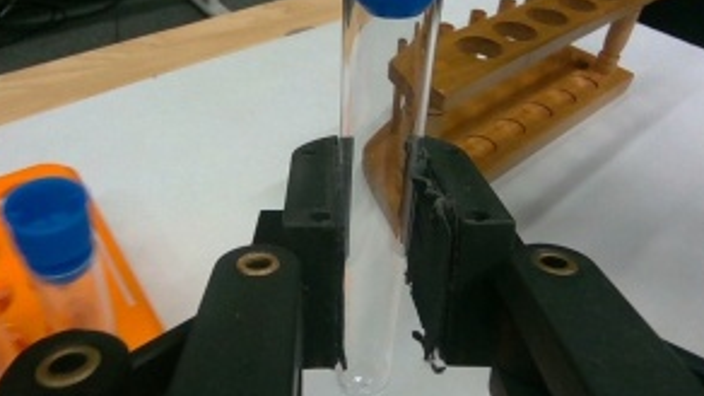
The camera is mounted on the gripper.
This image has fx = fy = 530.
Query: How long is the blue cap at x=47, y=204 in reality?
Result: Roughly 0.022 m at its longest.
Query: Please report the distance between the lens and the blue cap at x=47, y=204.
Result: It's 0.105 m away.
